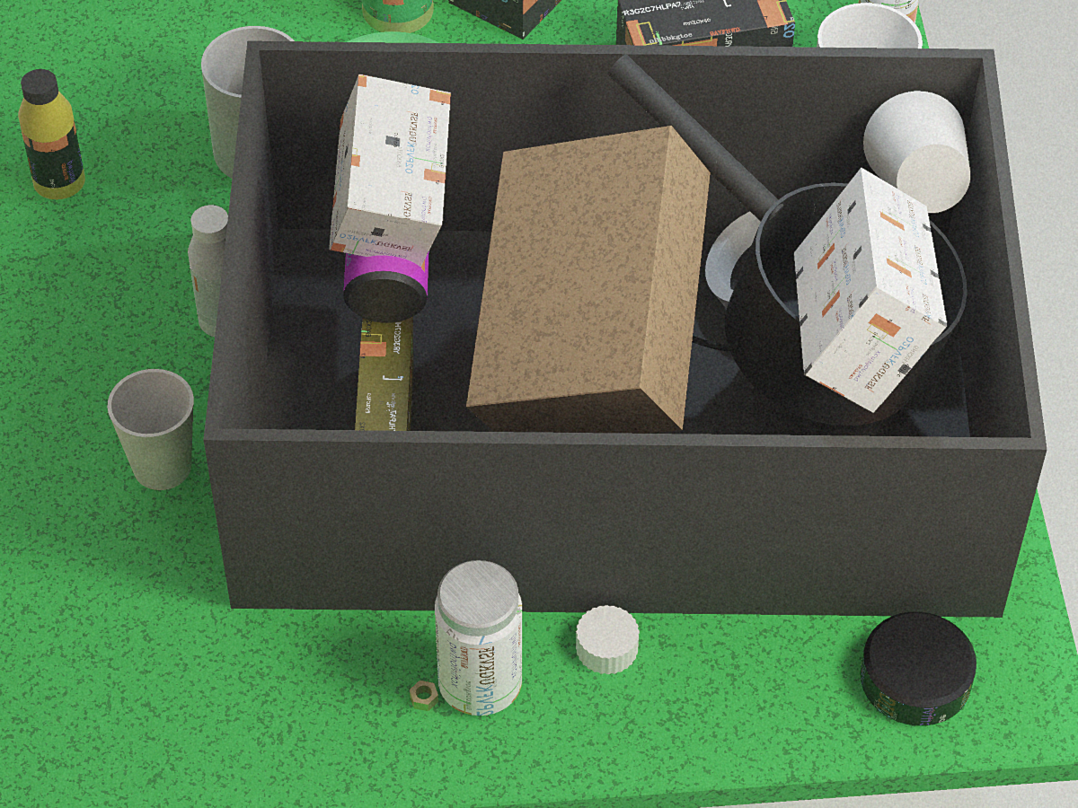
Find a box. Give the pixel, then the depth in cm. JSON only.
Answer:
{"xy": [868, 291], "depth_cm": 185.4}

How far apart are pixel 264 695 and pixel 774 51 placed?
65.2 centimetres

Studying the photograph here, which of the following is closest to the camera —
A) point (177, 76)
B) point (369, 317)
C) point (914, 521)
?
point (914, 521)

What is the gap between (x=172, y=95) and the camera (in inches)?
93.69

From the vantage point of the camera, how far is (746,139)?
7.164ft

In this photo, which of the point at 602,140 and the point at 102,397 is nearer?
the point at 602,140

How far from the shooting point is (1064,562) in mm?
2901

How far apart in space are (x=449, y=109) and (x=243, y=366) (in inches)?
11.60

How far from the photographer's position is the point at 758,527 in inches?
76.74

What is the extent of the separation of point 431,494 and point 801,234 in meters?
0.398

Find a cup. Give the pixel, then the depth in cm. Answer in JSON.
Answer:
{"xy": [154, 425], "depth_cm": 212.2}

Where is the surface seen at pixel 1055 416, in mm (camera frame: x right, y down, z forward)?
(595, 14, 3024)

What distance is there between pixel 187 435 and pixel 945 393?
0.622 metres

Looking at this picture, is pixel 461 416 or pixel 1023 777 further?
pixel 461 416

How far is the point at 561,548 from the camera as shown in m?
1.975

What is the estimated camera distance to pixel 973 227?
7.024 ft

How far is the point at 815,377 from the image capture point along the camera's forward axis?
6.194 ft

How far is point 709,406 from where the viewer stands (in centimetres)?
216.4

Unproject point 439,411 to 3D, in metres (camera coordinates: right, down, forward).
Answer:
(-0.082, 0.006, 2.159)
